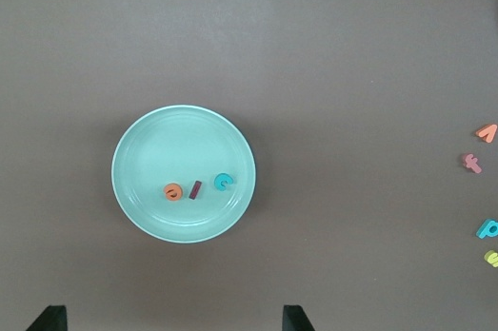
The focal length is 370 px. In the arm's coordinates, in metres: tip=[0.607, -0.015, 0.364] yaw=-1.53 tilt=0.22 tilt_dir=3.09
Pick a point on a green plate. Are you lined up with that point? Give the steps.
Green plate: at (182, 146)
Where the gripper would land: (196, 137)
Error right in the picture ≈ -0.020 m
Error up in the picture ≈ -0.011 m
Picture right, in the arm's axes = (cos(yaw), sin(yaw)) = (cos(-1.53), sin(-1.53)) = (0.041, -0.999)
Picture up, in the arm's axes = (-sin(yaw), cos(yaw)) = (0.999, 0.041)
Move = error right * picture right + error up * picture up = -0.020 * (0.041, -0.999) + (-0.011) * (0.999, 0.041) = (-0.012, 0.020) m
Goal = tip + move = (0.607, -0.015) + (-0.012, 0.020) = (0.595, 0.005) m
Distance to move = sqrt((-0.012)^2 + 0.020^2) = 0.023 m
Lined up (within 0.02 m)? 0.023 >= 0.02, so no
